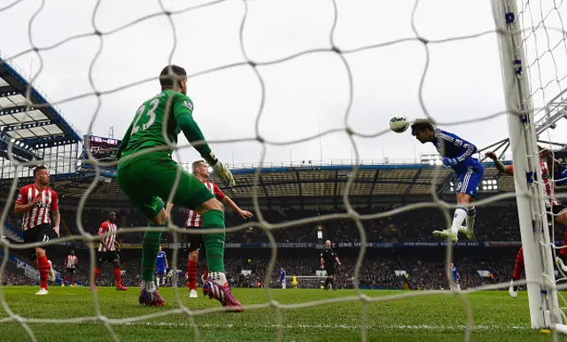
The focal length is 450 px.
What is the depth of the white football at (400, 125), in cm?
473.8
